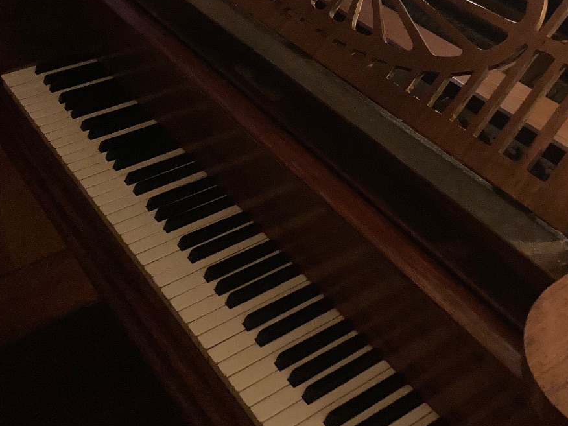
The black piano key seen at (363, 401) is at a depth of 42.9 inches.
